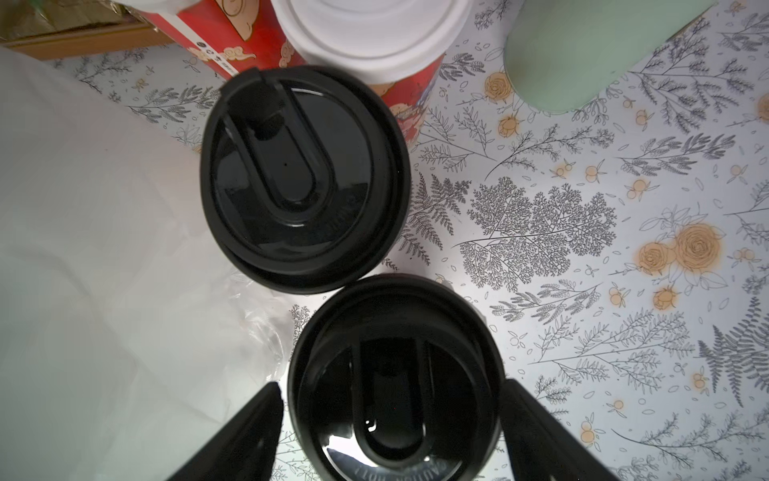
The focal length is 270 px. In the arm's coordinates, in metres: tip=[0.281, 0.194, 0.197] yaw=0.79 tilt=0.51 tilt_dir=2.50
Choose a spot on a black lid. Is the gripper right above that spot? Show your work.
Black lid: pixel (305, 174)
Spot straight below the gripper: (389, 396)
Gap right in the picture ≈ -0.031 m
Gap up in the picture ≈ 0.074 m
Picture right, in the arm's axes = (cos(yaw), sin(yaw)) = (cos(0.79), sin(0.79)) = (0.704, 0.710)
Picture up, in the arm's axes = (-sin(yaw), cos(yaw)) = (-0.710, 0.704)
Move = gap right · picture right + gap up · picture up = -0.031 · (0.704, 0.710) + 0.074 · (-0.710, 0.704) = (-0.074, 0.030) m
Goal = tip + move = (0.281, 0.194) + (-0.074, 0.030) = (0.207, 0.224) m
Distance to move = √((-0.074)² + 0.030²) = 0.080 m
Lined up (within 0.02 m)? 0.080 ≥ 0.02, so no
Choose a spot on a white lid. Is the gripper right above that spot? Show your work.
White lid: pixel (380, 39)
Spot straight below the gripper: (389, 396)
Gap right in the picture ≈ -0.004 m
Gap up in the picture ≈ 0.125 m
Picture right, in the arm's axes = (cos(yaw), sin(yaw)) = (cos(0.79), sin(0.79)) = (0.704, 0.710)
Picture up, in the arm's axes = (-sin(yaw), cos(yaw)) = (-0.710, 0.704)
Move = gap right · picture right + gap up · picture up = -0.004 · (0.704, 0.710) + 0.125 · (-0.710, 0.704) = (-0.092, 0.085) m
Goal = tip + move = (0.281, 0.194) + (-0.092, 0.085) = (0.189, 0.279) m
Distance to move = √((-0.092)² + 0.085²) = 0.125 m
Lined up (within 0.02 m)? 0.125 ≥ 0.02, so no
